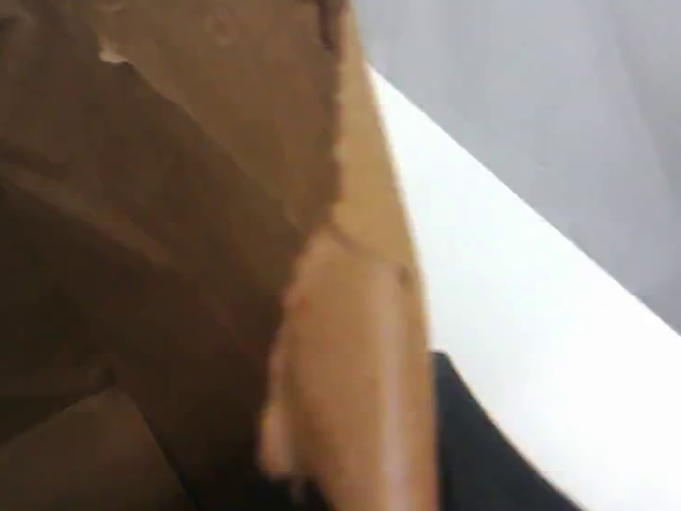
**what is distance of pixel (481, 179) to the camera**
41 centimetres

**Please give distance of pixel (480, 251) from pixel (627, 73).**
70 centimetres

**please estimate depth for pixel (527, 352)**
35 centimetres

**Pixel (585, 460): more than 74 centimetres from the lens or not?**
No

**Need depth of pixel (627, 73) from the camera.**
98 centimetres

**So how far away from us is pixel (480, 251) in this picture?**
39 centimetres

